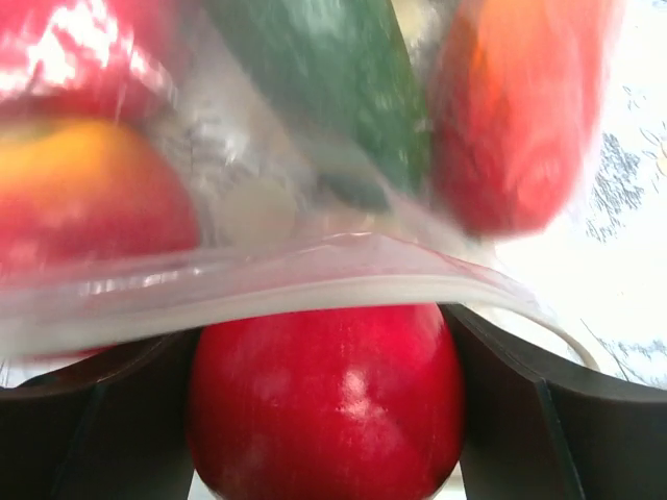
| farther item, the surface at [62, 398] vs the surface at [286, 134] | The surface at [286, 134]. |
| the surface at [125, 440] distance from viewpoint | 0.079 m. |
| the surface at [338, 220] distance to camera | 0.158 m. |
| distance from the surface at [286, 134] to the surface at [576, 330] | 0.142 m. |
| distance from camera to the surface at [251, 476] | 0.079 m. |
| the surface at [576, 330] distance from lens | 0.166 m. |
